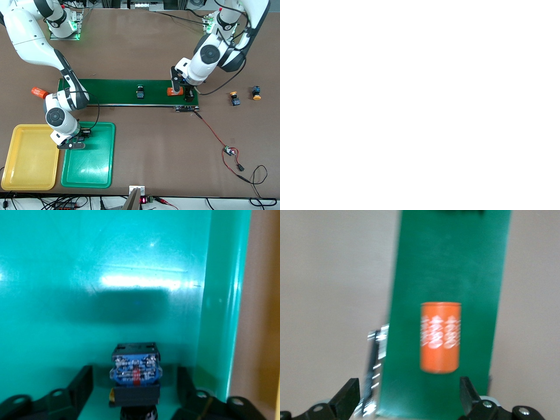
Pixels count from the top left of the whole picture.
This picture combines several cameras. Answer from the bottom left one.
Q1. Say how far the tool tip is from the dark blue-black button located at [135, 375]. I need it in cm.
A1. 3.8 cm

